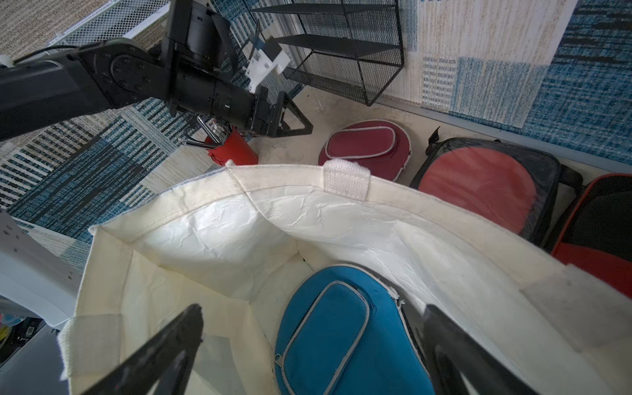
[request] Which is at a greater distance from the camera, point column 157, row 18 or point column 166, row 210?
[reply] Point column 157, row 18.
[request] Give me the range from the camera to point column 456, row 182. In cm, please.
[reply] 38.0 cm.
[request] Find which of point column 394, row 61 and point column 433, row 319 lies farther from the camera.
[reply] Point column 394, row 61.
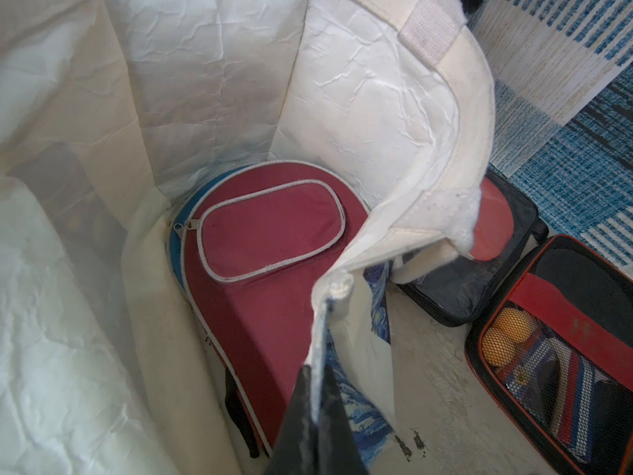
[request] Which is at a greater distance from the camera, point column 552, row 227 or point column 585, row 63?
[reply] Point column 552, row 227.
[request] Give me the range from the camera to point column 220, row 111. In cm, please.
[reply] 26.0 cm.
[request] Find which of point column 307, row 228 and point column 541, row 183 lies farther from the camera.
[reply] Point column 541, row 183.
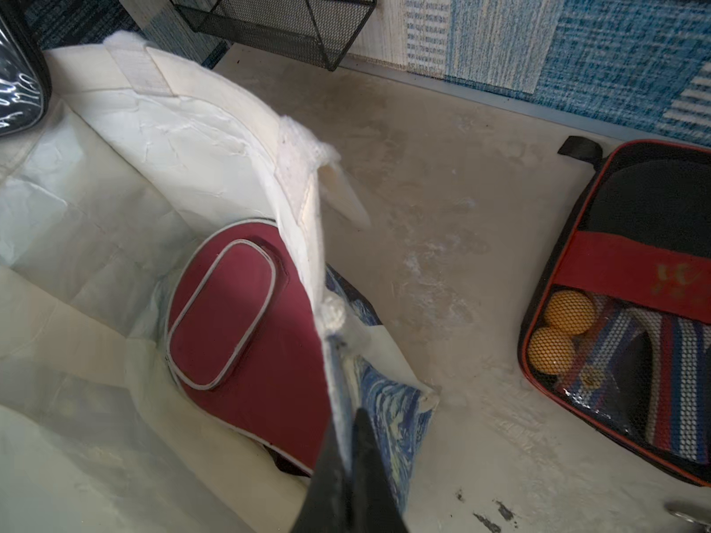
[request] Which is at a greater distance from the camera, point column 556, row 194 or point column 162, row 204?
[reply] Point column 556, row 194.
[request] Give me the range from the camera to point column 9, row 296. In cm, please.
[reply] 21.4 cm.
